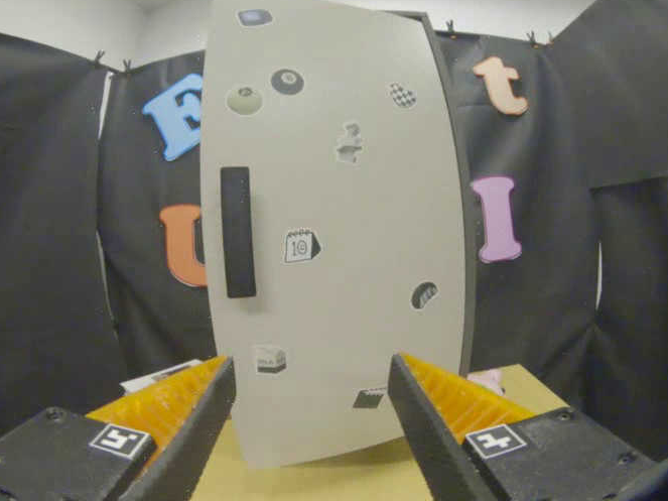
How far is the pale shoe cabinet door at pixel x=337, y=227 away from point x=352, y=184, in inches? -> 2.4 in
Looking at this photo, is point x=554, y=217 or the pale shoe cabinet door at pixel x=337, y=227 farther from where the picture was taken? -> Point x=554, y=217
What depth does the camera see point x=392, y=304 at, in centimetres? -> 40.2 cm
